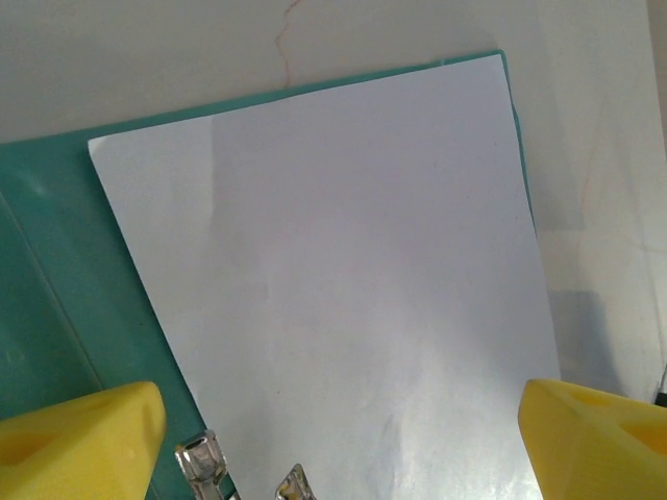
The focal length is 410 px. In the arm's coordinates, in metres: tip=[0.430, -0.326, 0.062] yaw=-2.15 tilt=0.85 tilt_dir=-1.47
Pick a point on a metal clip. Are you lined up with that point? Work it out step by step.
Metal clip: pixel (202, 467)
Spot straight below the gripper: (257, 371)
Offset right in the image ~ -0.022 m
Offset up in the image ~ -0.016 m
Image right, in the arm's axes = (cos(yaw), sin(yaw)) = (cos(-2.15), sin(-2.15)) = (-0.547, -0.837)
Image up, in the arm's axes = (-sin(yaw), cos(yaw)) = (0.837, -0.547)
Move = offset right * image right + offset up * image up = -0.022 * (-0.547, -0.837) + (-0.016) * (0.837, -0.547) = (-0.001, 0.027) m
New position = tip + move = (0.430, -0.326) + (-0.001, 0.027) = (0.429, -0.299) m
Length of the move = sqrt((-0.001)**2 + 0.027**2) = 0.027 m
Lined up (within 0.02 m)? 0.027 >= 0.02, so no
